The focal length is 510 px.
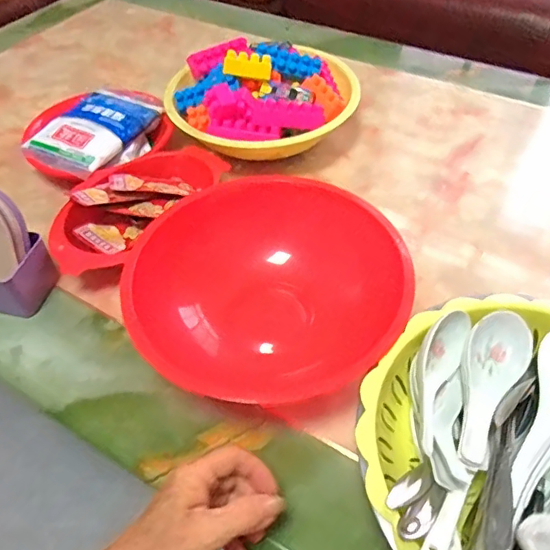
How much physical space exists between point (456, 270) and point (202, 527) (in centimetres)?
36.7

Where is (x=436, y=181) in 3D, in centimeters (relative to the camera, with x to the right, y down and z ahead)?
(20.2, -11.7, 63.7)

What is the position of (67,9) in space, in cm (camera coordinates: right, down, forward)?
(-42.6, -54.4, 104.1)

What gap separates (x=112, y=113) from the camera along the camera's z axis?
0.67 metres

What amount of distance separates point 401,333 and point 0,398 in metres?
0.90

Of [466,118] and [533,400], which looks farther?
[466,118]

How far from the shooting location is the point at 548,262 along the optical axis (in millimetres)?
542

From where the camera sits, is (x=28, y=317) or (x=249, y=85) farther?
(x=249, y=85)

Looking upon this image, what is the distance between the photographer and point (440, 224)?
58.6 cm

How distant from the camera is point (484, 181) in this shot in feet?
2.07

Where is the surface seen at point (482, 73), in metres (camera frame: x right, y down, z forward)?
(0.327, -0.317, 0.800)

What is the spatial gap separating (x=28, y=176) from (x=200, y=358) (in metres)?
0.42

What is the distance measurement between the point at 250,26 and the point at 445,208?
1.865ft

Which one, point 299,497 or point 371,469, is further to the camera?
point 299,497

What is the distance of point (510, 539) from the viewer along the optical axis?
0.31 metres

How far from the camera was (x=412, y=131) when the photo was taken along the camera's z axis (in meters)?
0.71

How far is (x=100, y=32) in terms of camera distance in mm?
936

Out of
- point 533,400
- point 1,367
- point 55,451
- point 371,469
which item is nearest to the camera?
point 371,469

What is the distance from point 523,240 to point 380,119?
273mm

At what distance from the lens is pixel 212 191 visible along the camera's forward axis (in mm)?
506

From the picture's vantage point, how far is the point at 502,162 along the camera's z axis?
650 millimetres

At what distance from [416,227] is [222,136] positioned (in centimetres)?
26.2

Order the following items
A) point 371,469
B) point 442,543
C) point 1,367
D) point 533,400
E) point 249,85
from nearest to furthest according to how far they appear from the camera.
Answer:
point 442,543 → point 371,469 → point 533,400 → point 1,367 → point 249,85
